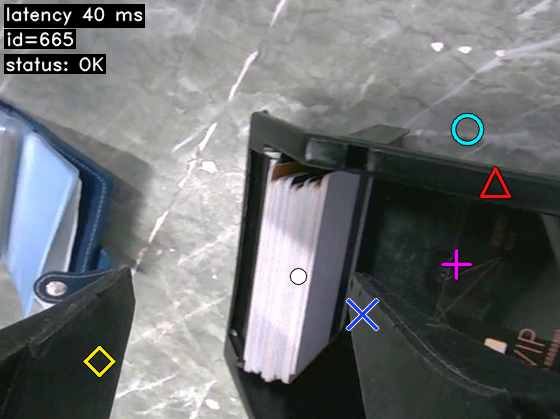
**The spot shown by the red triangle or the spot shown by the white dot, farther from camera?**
the spot shown by the white dot

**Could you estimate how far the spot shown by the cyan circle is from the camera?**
211 mm

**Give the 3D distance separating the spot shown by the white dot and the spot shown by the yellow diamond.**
89 mm

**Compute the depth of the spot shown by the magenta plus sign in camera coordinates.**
220 mm

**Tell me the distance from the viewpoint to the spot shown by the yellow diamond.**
116 mm

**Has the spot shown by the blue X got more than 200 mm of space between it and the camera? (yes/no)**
no

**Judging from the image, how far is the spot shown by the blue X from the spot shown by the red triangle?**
51 mm

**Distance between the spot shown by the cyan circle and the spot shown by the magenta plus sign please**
59 mm

